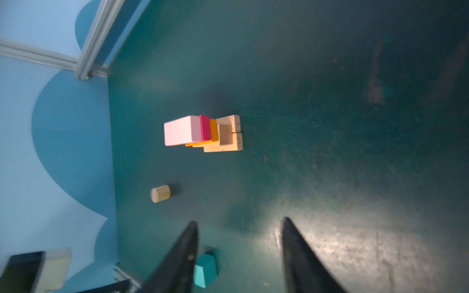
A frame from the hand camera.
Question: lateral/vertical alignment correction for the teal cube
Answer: Left 5 centimetres, then down 23 centimetres.

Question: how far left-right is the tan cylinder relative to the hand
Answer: Left 17 centimetres.

